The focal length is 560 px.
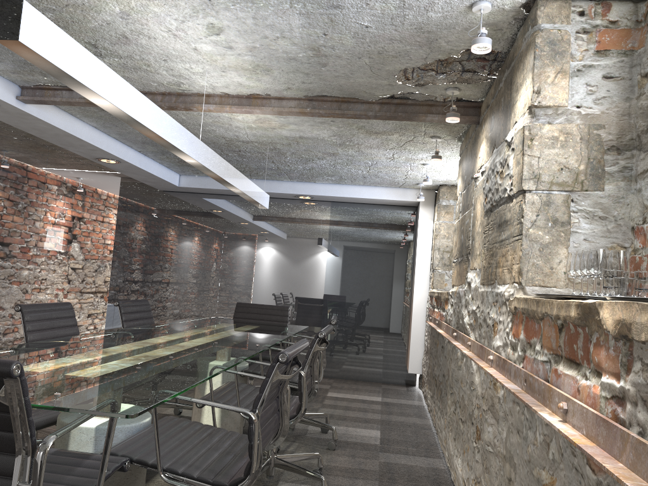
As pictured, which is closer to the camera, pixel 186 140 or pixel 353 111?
pixel 186 140

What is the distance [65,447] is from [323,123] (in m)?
2.58

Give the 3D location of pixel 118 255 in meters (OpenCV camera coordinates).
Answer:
(-2.48, 0.15, 6.76)

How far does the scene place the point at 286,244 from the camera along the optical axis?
21.5ft

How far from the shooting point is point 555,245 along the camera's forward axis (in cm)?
196

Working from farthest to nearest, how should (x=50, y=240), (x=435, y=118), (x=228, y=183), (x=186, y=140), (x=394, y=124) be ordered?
1. (x=50, y=240)
2. (x=394, y=124)
3. (x=228, y=183)
4. (x=435, y=118)
5. (x=186, y=140)

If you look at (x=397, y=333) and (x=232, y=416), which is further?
(x=397, y=333)

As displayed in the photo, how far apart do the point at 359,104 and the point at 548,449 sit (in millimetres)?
2333

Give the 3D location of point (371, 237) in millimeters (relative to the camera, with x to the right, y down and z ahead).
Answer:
(540, -62, 6422)

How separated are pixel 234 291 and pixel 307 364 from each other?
406 centimetres

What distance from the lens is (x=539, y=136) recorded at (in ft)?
6.49

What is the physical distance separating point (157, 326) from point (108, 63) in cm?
157

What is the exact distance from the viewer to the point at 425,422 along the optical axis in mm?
4565

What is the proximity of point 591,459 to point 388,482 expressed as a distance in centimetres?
227

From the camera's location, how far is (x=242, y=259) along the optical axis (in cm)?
660

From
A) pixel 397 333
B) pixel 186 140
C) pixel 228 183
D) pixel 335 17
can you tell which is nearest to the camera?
pixel 335 17

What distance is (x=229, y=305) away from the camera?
6.57 metres

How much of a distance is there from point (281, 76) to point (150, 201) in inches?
166

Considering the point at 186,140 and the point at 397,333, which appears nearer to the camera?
the point at 186,140

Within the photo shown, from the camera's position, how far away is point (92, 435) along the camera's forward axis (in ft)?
6.55

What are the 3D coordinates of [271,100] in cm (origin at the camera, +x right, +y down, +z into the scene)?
(-32, -86, 339)

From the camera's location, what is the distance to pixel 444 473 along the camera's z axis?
332 cm

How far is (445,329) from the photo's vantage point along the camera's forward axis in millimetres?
3866
